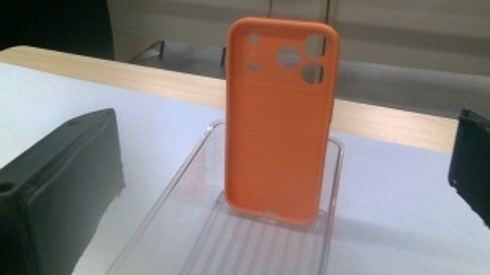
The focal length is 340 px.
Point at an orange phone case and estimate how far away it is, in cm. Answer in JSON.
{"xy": [283, 52], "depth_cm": 23.1}
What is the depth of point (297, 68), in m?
0.23
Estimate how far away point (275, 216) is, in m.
0.27
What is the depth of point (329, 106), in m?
0.23
